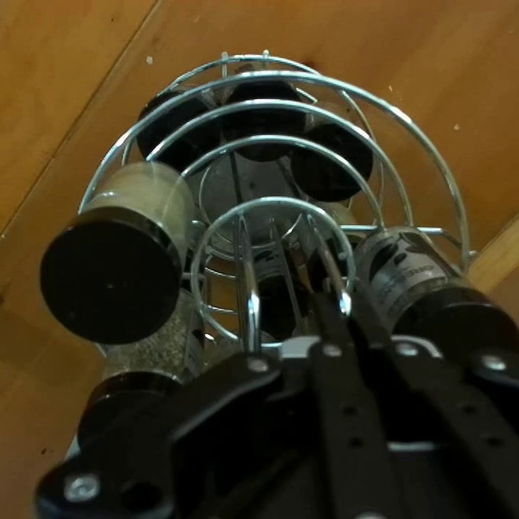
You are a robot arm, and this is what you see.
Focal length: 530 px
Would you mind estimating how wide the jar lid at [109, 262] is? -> About 46 mm
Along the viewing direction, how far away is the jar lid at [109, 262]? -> About 177 mm
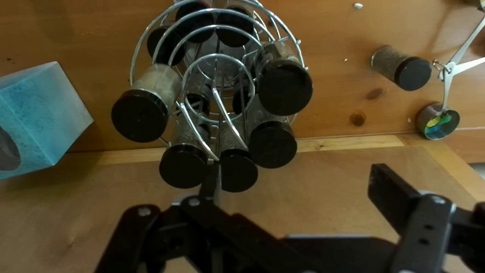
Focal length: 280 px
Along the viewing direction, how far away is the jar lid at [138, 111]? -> About 221 mm
